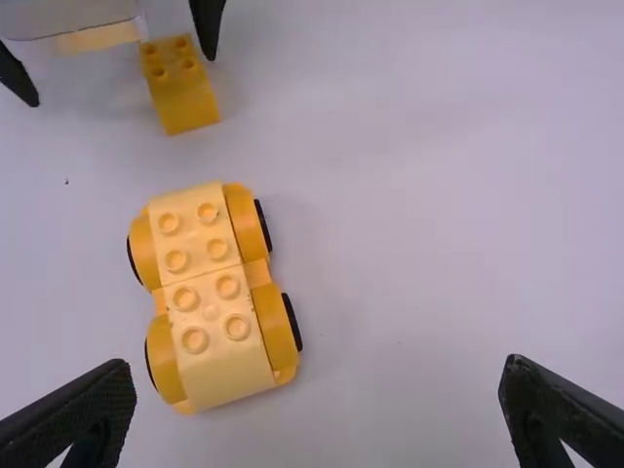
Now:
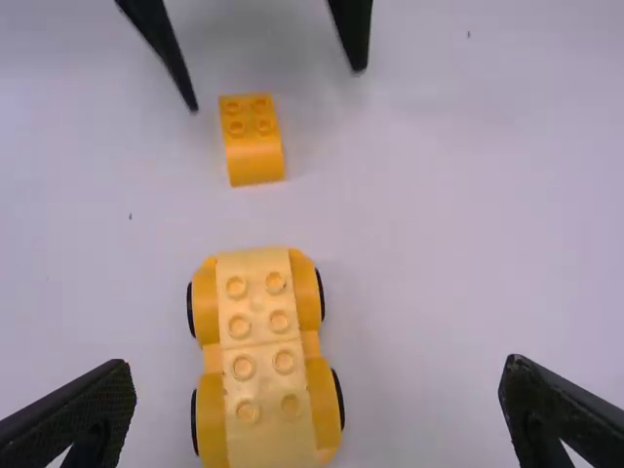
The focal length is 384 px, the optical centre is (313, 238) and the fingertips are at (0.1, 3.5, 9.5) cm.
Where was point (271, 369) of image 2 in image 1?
[213, 296]
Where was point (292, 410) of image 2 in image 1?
[240, 332]
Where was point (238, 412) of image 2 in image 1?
[185, 342]
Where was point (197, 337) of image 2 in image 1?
[144, 283]
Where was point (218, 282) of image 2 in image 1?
[151, 222]
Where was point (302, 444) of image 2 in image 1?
[255, 365]
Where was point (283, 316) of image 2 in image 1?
[220, 244]
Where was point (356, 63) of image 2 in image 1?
out of view
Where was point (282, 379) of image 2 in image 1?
[226, 304]
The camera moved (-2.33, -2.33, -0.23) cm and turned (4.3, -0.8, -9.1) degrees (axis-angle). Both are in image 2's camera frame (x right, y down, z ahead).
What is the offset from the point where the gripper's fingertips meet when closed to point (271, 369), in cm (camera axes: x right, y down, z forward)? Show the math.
Match in image 1: (213, 296)
Lens distortion: small
With the camera's turn undone = (213, 296) rotated by (-4.3, 0.8, 9.1) degrees = (207, 309)
Disparity in x = 207 - 271 = -64 px
Pixels from centre = 207 - 313 = -106 px
Depth = (focal length × move right - pixels from centre × move ahead) / disparity = (384 × (-2.33) - (-106) × (-0.23)) / (-64) = (-894.72 - 24.38) / (-64) = -919.1 / (-64) = 14.4 cm
Right of the camera = (x - centre x) × depth / focal length = (271 - 313) × 14.4 / 384 = -1.6 cm
Down from the camera = (y - centre y) × depth / focal length = (369 - 238) × 14.4 / 384 = 4.9 cm
Offset = (right, down, depth) - fingertips = (-1.6, 4.9, 14.4) - (0.1, 3.5, 9.5) = (-1.7, 1.4, 4.9) cm
Between the fingers? no
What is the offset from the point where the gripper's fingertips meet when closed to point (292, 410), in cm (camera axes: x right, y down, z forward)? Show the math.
Match in image 1: (240, 332)
Lens distortion: small
With the camera's turn undone = (240, 332) rotated by (-4.3, 0.8, 9.1) degrees = (228, 350)
Disparity in x = 228 - 292 = -64 px
Pixels from centre = 228 - 313 = -85 px
Depth = (focal length × move right - pixels from centre × move ahead) / disparity = (384 × (-2.33) - (-85) × (-0.23)) / (-64) = (-894.72 - 19.55) / (-64) = -914.27 / (-64) = 14.3 cm
Right of the camera = (x - centre x) × depth / focal length = (292 - 313) × 14.3 / 384 = -0.8 cm
Down from the camera = (y - centre y) × depth / focal length = (410 - 238) × 14.3 / 384 = 6.4 cm
Offset = (right, down, depth) - fingertips = (-0.8, 6.4, 14.3) - (0.1, 3.5, 9.5) = (-0.9, 2.9, 4.8) cm
Between the fingers? no
